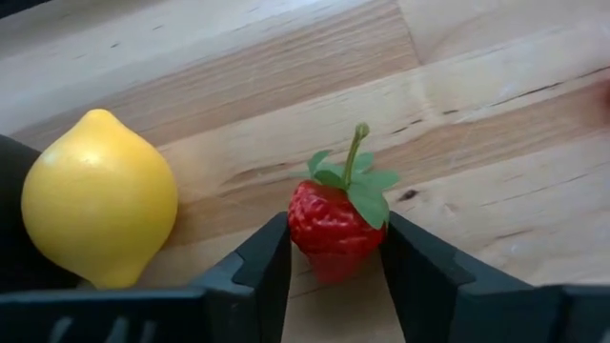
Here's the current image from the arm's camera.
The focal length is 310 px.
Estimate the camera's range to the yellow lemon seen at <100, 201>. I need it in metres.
about 0.094 m
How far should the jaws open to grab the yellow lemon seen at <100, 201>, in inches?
about 1.9 in
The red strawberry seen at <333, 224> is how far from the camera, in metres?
about 0.091 m
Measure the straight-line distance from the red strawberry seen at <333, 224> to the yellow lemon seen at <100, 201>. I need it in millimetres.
about 71 mm
